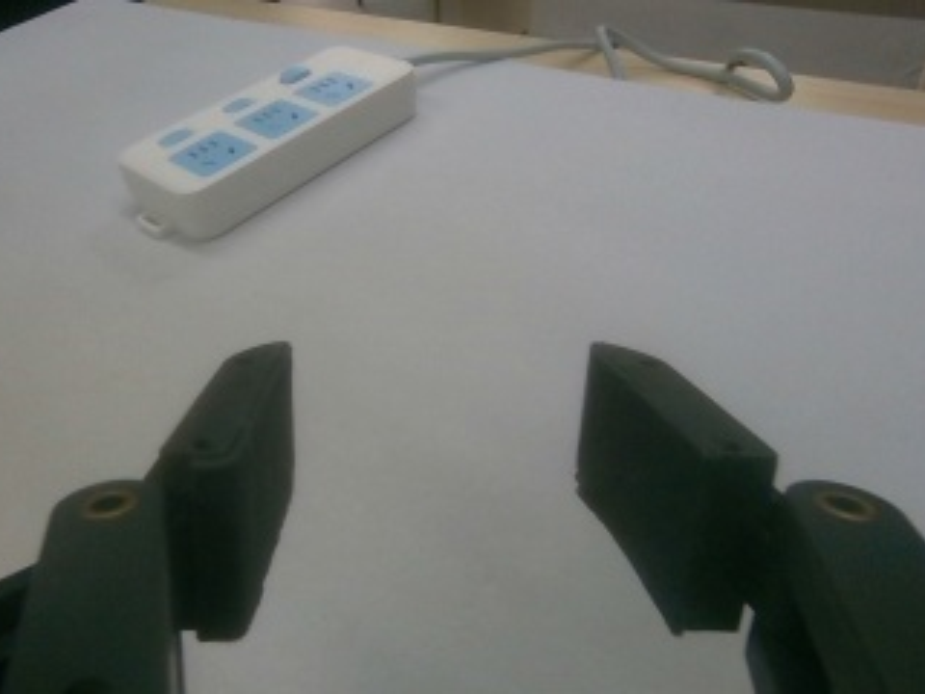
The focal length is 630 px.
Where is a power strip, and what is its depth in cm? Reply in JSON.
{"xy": [250, 148], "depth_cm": 31.1}
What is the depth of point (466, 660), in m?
0.17
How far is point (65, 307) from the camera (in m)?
0.29
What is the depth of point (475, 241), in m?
0.29
